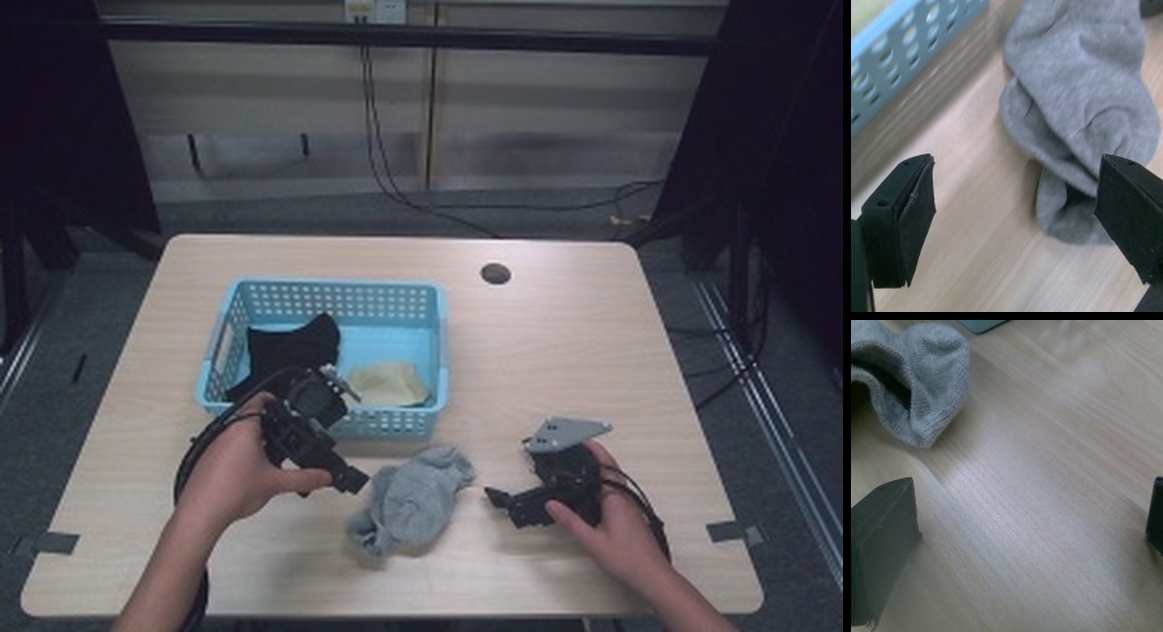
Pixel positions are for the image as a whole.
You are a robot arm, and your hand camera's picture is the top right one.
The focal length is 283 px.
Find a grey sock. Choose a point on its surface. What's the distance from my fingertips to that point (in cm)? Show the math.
Where the fingertips would meet: at (1011, 174), depth ≈ 11.4 cm
Grey sock: at (1076, 103), depth ≈ 16.1 cm
Ahead = object depth − fingertip depth = 16.1 − 11.4 = 4.7 cm
Right of the fingertips ≈ 4.1 cm
Down from the fingertips ≈ -3.8 cm
Straight-line distance = √(ahead² + right² + down²) = √(4.7² + 4.1² + (-3.8)²) = 7.3 cm
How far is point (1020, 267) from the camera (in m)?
0.181
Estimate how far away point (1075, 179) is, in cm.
16.0
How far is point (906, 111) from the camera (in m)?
0.176
